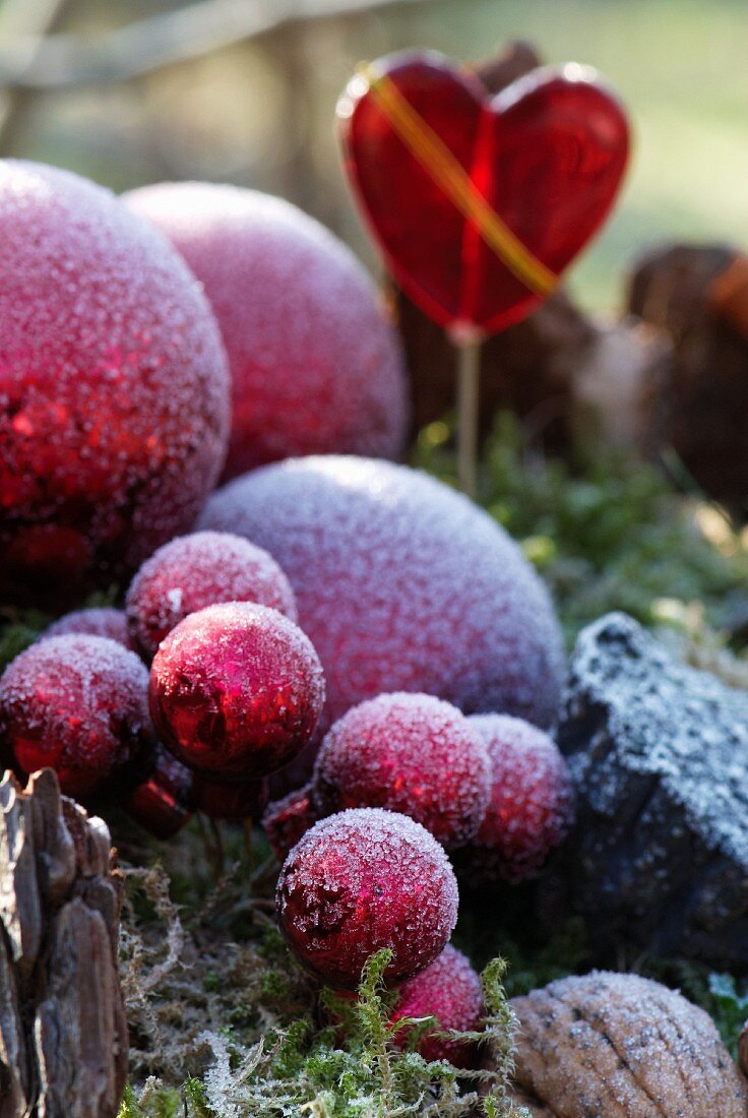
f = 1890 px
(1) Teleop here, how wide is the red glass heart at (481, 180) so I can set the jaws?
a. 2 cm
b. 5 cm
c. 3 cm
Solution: b.
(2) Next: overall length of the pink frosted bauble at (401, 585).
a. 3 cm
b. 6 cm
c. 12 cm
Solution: b.
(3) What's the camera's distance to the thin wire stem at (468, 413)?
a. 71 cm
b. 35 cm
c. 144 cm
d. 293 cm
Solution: b.
